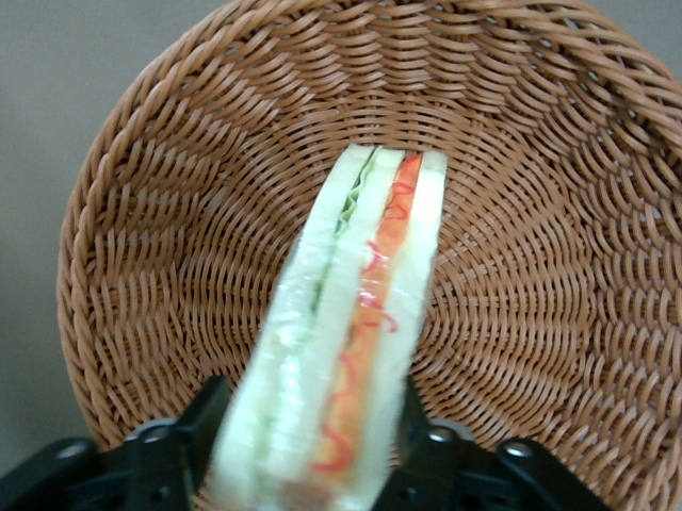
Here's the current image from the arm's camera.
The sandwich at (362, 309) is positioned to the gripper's right.
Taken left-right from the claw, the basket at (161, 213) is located 0.076 m to the left.
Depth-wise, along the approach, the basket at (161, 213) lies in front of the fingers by 0.049 m.
